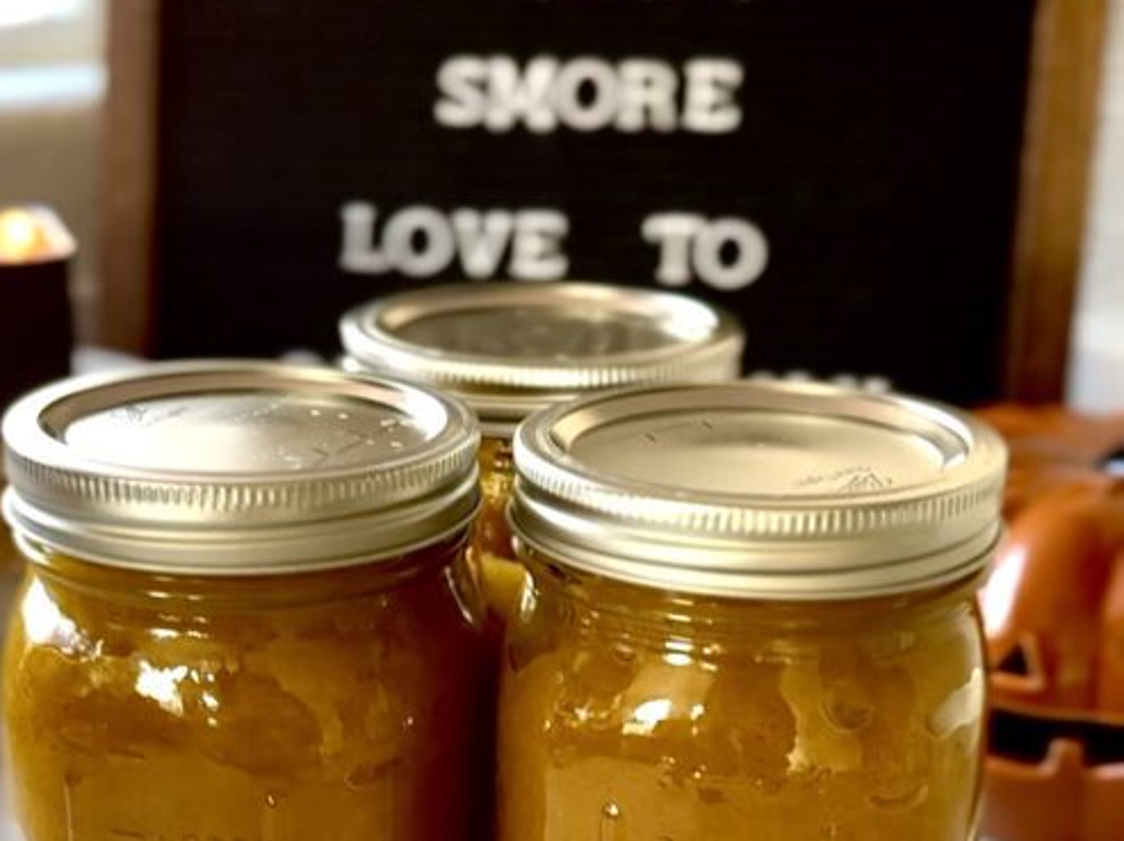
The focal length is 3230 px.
Who is nearer to the camera, the spot at <844, 112> or the spot at <835, 741>?
=> The spot at <835, 741>
Find the depth of the spot at <862, 753>. Measure in centimetres. A rough figure will do.
=> 60 cm
From this vantage point, how far off is the jar filled with orange puree at pixel <739, 839> (centimetres)? A rough figure will do.
=> 60 cm
What depth would a depth sensor at the camera report for the metal jar lid at pixel <760, 488> (centimetres)? A rough figure will do.
=> 61 cm
distance from the metal jar lid at pixel <760, 488> to the jar filled with orange puree at pixel <739, 839> (centimetres)? A rough figure will do.
=> 7 cm
I'm wondering how far the spot at <835, 741> is from the spot at <137, 634>. Measure in centimetres. A rough figure will do.
=> 13 cm
how far is the spot at <862, 753> from the spot at <844, 112> in real life
Measure in centimetres. A rough figure will do.
=> 46 cm
